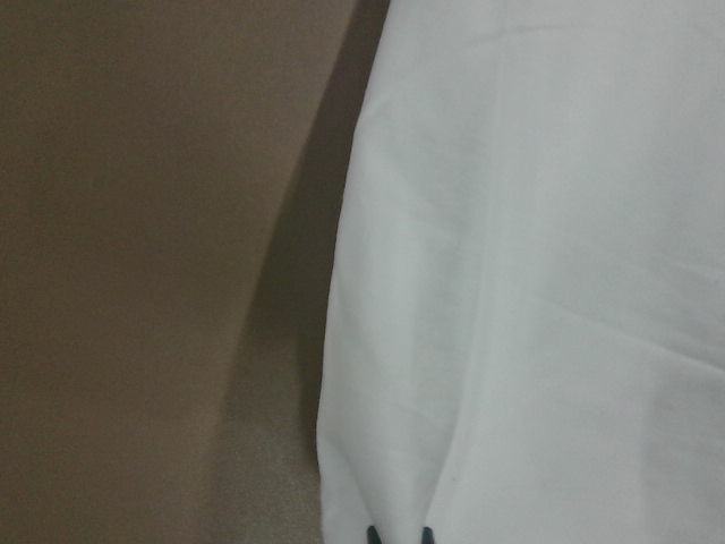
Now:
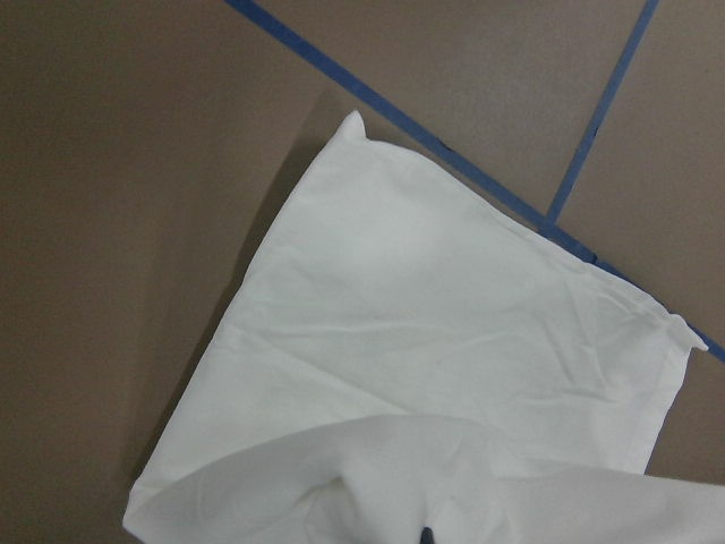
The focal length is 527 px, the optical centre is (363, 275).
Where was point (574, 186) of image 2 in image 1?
out of view
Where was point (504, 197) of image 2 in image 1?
out of view
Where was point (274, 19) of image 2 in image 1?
out of view
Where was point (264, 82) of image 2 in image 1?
out of view
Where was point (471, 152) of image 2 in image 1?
out of view
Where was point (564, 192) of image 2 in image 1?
out of view
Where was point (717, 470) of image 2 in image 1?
out of view
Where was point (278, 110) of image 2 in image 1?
out of view
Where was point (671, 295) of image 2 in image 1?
out of view
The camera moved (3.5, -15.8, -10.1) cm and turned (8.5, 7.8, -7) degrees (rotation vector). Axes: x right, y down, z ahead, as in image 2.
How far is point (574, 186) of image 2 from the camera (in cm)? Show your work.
Match in image 1: out of view, so can't triangulate
Depth ≈ 36.1 cm
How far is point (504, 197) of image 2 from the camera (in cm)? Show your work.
Match in image 1: out of view, so can't triangulate
Depth ≈ 34.1 cm
